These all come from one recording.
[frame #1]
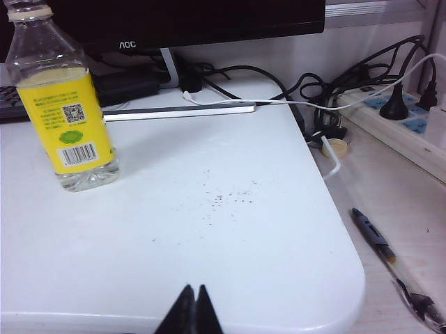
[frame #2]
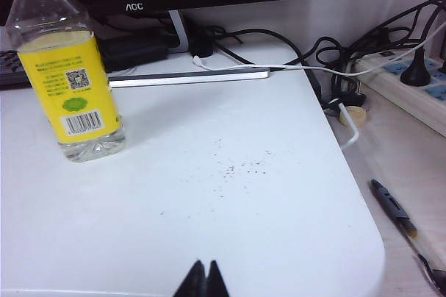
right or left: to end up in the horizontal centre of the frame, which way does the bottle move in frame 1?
Right.
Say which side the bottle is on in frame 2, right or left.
Left.
